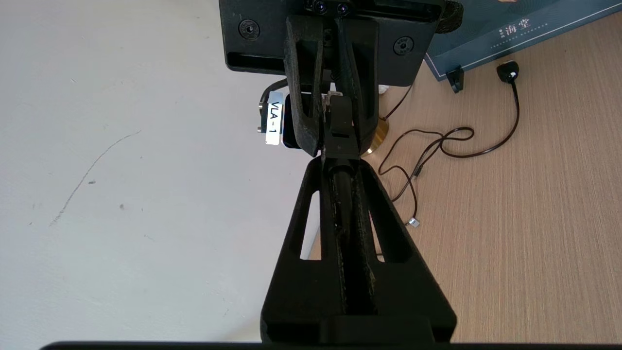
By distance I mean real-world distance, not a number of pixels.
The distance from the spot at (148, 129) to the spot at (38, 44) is 148 mm.
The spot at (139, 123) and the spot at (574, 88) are 598 mm apart.
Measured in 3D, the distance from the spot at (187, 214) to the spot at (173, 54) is 252 mm.
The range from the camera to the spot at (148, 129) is 442 mm.
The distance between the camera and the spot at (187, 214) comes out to 457 mm.
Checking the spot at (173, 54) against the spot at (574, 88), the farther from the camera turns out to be the spot at (173, 54).
